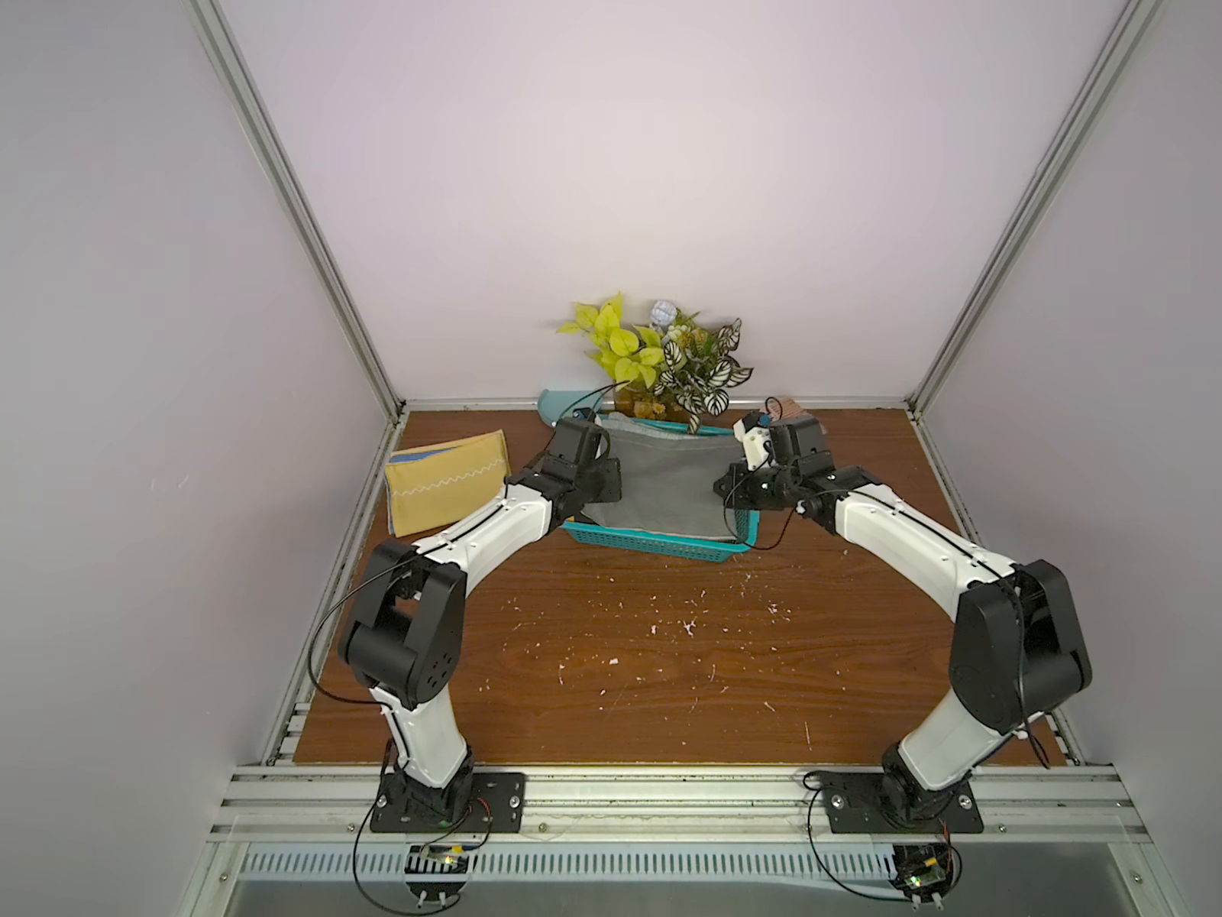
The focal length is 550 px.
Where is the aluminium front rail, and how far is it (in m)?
(774, 801), 0.764 m
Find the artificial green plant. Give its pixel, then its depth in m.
(674, 367), 0.942 m
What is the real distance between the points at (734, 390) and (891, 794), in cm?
61.6
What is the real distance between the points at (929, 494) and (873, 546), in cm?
60.2
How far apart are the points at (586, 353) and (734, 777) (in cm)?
73.6
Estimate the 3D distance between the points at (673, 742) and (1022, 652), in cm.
49.1
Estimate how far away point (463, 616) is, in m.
0.518
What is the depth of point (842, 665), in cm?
86.9
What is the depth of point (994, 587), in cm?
48.2
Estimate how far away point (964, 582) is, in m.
0.486
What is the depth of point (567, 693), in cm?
85.2
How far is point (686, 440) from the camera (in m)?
0.980
